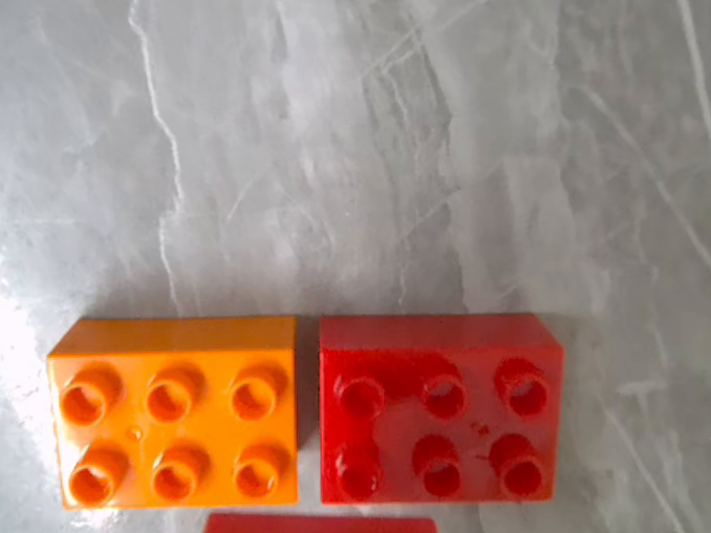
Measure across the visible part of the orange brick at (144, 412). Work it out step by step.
Physical size ≈ 4.6 cm
Opposite edges: (54, 414), (293, 410)
Size in pixels = √((293 - 54)² + (414 - 410)²) = 239 px
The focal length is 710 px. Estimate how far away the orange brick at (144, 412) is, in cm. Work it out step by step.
Distance from the camera = focal length · physical size / size in pixels = 710 · 4.6 / 239 = 13.7 cm
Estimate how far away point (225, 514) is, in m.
0.097
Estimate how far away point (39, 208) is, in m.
0.149
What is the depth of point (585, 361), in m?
0.160
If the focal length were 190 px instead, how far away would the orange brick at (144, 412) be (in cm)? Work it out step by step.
Distance from the camera = focal length · physical size / size in pixels = 190 · 4.6 / 239 = 3.7 cm
